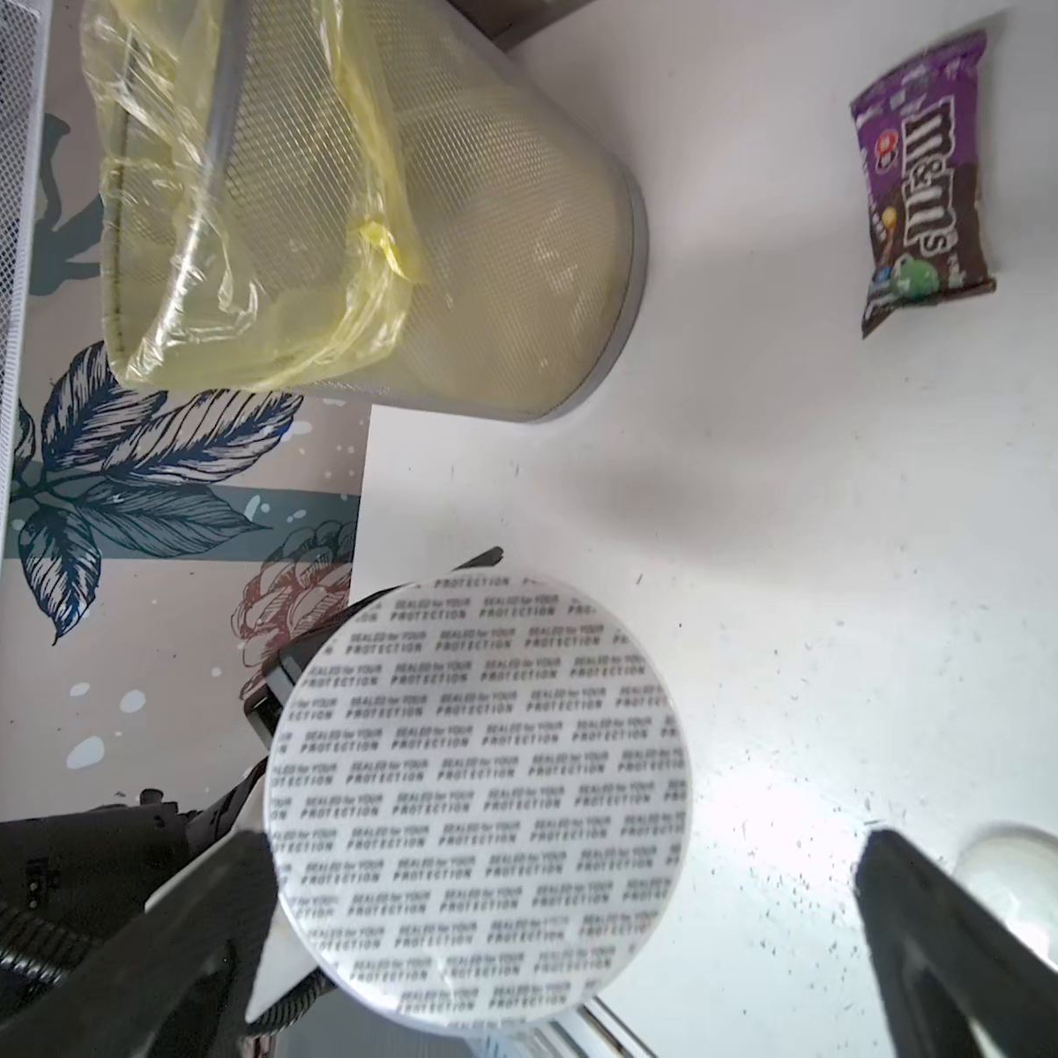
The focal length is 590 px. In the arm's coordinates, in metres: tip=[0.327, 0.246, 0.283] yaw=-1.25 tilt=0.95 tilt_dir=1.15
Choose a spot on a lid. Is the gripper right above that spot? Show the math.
Lid: at (479, 792)
Where the gripper would land: (672, 818)
Offset right in the image ≈ -0.027 m
Offset up in the image ≈ 0.004 m
Image right, in the arm's axes = (cos(yaw), sin(yaw)) = (cos(-1.25), sin(-1.25)) = (0.315, -0.949)
Image up, in the arm's axes = (-sin(yaw), cos(yaw)) = (0.949, 0.315)
Move = offset right · image right + offset up · image up = -0.027 · (0.315, -0.949) + 0.004 · (0.949, 0.315) = (-0.005, 0.027) m
Goal = tip + move = (0.327, 0.246) + (-0.005, 0.027) = (0.322, 0.273) m
Length of the move = √((-0.005)² + 0.027²) = 0.027 m
Lined up (within 0.02 m)? 0.027 ≥ 0.02, so no
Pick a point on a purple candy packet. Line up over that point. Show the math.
Purple candy packet: at (923, 182)
Where the gripper would land: (672, 818)
Offset right in the image ≈ 0.000 m
Offset up in the image ≈ 0.225 m
Image right, in the arm's axes = (cos(yaw), sin(yaw)) = (cos(-1.25), sin(-1.25)) = (0.315, -0.949)
Image up, in the arm's axes = (-sin(yaw), cos(yaw)) = (0.949, 0.315)
Move = offset right · image right + offset up · image up = 0.000 · (0.315, -0.949) + 0.225 · (0.949, 0.315) = (0.214, 0.071) m
Goal = tip + move = (0.327, 0.246) + (0.214, 0.071) = (0.541, 0.317) m
Length of the move = √(0.214² + 0.071²) = 0.225 m
Lined up before the move (within 0.02 m)? 0.225 ≥ 0.02, so no
